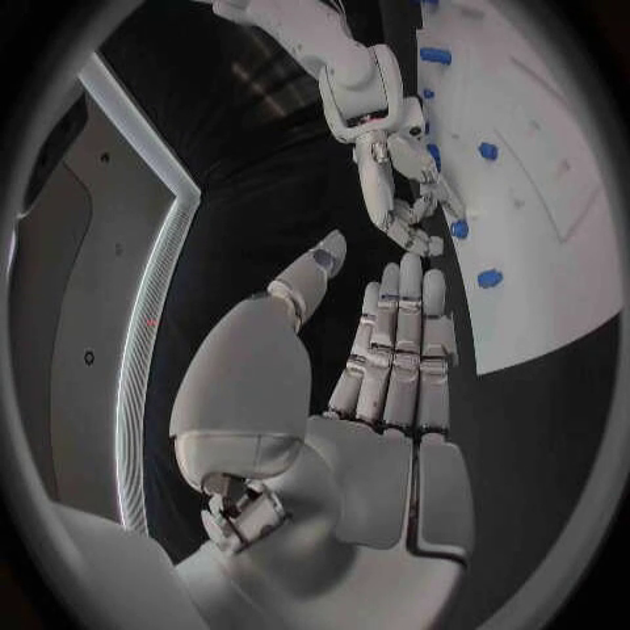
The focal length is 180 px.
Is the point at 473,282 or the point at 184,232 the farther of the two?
the point at 184,232

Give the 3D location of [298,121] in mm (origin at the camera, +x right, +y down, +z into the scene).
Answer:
(-150, -1112, 989)

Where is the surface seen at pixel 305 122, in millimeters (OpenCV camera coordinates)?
(-103, -1106, 998)

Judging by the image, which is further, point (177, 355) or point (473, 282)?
point (177, 355)

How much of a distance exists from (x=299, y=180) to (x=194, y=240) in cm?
91.9

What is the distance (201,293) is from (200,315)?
0.12 m

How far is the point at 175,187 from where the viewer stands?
1061 millimetres

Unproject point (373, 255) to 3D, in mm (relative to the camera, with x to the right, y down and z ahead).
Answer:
(223, -194, 699)

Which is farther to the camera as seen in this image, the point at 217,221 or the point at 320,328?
the point at 217,221

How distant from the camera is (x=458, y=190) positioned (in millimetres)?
189

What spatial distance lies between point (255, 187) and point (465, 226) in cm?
130.7

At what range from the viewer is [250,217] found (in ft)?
3.34

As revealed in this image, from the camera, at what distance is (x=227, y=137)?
1.03m

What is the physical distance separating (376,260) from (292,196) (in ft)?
2.00

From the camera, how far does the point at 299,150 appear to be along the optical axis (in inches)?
43.01

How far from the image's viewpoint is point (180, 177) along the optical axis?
3.577ft

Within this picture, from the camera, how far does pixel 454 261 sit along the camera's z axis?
0.25 m

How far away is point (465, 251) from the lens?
19.2cm

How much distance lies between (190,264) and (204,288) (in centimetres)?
31.7

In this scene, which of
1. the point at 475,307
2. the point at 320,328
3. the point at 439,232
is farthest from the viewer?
the point at 320,328

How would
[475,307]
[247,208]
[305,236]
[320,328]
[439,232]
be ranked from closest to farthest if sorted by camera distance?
[475,307], [439,232], [320,328], [305,236], [247,208]

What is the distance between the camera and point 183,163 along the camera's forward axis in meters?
1.08

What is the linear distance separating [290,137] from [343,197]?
721 millimetres
